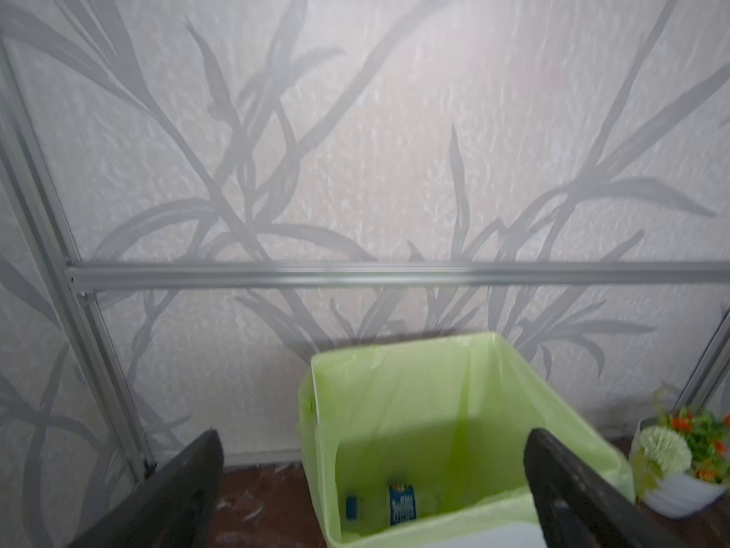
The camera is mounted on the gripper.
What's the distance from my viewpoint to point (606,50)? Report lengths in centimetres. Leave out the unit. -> 41.2
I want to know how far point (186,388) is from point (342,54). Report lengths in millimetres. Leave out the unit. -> 581
